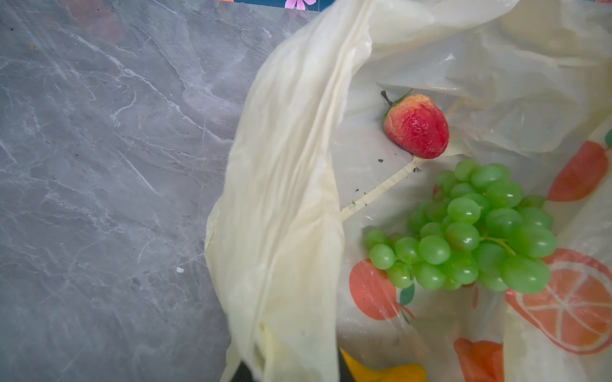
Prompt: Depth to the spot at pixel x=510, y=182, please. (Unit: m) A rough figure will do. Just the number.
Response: 0.15

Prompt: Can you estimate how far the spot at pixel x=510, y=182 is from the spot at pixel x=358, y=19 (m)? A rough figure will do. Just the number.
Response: 0.17

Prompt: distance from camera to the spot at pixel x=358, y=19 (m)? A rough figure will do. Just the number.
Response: 0.07

